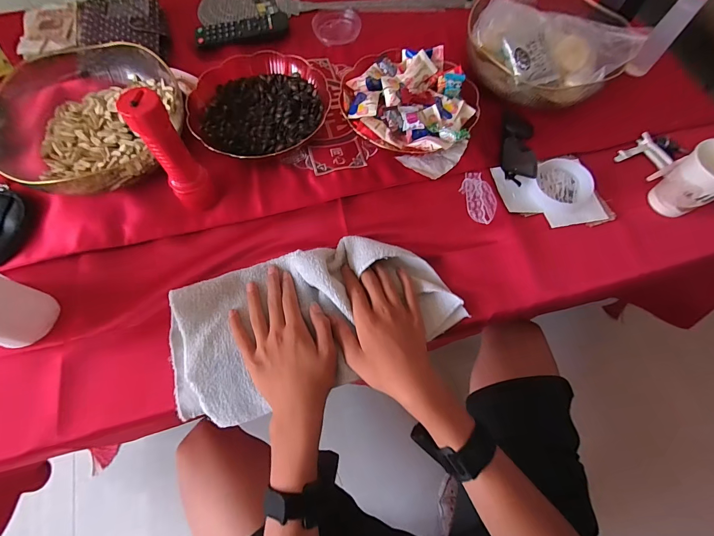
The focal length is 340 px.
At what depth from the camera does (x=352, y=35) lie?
1.908 feet

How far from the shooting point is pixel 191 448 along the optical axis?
0.50 m

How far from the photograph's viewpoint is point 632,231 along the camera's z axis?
45.2cm

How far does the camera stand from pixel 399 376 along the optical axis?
13.63 inches

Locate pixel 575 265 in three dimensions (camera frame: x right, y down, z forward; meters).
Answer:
(0.287, -0.004, 0.442)

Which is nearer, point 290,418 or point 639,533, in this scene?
point 290,418

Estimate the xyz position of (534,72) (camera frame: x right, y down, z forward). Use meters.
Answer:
(0.253, -0.279, 0.482)

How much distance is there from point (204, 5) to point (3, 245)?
0.51m

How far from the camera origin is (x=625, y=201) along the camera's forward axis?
473mm

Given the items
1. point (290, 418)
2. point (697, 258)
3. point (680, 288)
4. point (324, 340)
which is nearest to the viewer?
point (290, 418)

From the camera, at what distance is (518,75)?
0.48 metres

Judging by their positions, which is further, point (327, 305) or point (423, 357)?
point (327, 305)

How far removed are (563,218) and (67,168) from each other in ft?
2.20

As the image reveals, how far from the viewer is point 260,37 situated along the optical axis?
564mm

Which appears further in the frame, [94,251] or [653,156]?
[653,156]

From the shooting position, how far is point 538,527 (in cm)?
30.1

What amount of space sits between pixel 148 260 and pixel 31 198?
0.18 meters

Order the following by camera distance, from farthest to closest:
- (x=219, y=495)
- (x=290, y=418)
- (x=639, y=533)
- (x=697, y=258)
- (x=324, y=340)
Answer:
(x=639, y=533) → (x=219, y=495) → (x=697, y=258) → (x=324, y=340) → (x=290, y=418)

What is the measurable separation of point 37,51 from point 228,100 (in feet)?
1.12

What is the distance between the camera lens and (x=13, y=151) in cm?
45.9

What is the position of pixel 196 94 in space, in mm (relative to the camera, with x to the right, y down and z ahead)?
(-229, -247, 480)

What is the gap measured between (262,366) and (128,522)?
2.090 feet

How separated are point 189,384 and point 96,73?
48.6cm
